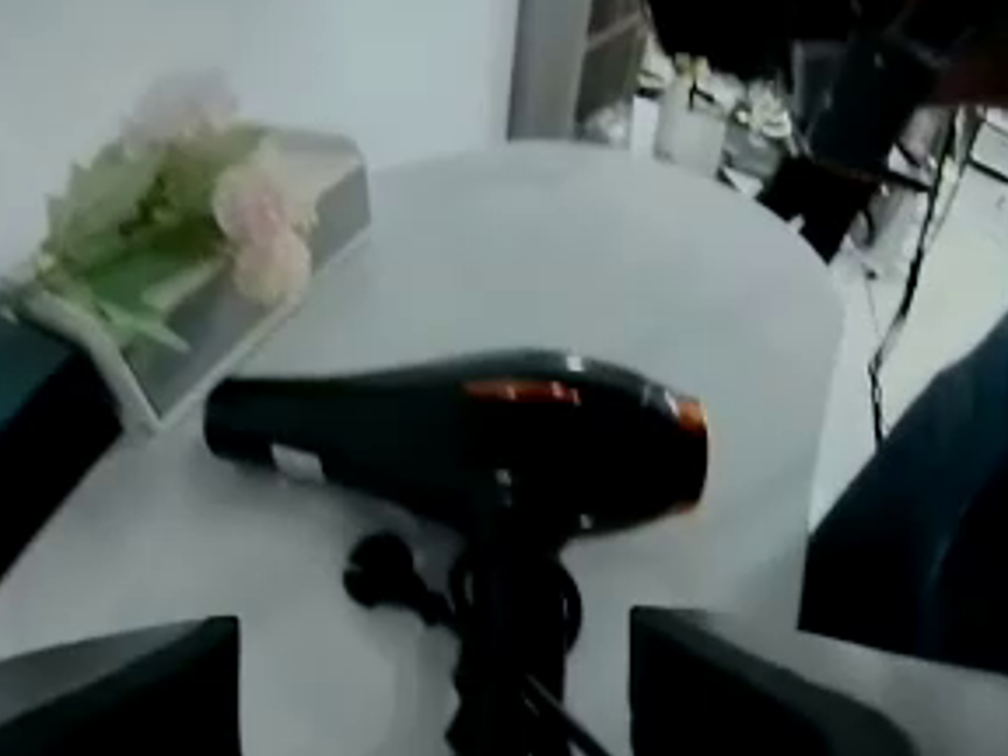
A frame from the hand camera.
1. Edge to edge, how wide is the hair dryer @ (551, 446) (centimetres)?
Something like 7.4 cm.
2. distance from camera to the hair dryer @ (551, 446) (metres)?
The depth is 0.218 m.
